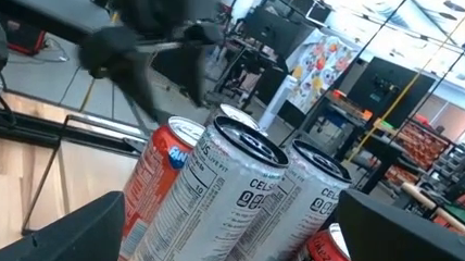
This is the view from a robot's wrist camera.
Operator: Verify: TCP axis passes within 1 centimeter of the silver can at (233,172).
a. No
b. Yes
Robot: a
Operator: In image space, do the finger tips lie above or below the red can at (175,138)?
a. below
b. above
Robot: a
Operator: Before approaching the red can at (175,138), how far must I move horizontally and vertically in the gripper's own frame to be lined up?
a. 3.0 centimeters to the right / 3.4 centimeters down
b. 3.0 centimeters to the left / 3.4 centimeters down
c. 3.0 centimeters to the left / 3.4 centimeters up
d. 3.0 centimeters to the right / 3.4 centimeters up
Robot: b
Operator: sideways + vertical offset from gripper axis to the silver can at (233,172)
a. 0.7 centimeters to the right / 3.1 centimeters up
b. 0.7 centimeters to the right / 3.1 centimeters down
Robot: b
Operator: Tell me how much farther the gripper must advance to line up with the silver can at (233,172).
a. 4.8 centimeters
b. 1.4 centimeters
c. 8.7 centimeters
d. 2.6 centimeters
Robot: c
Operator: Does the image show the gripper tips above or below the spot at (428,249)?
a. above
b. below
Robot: a
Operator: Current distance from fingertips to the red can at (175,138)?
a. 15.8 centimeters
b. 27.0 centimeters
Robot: a
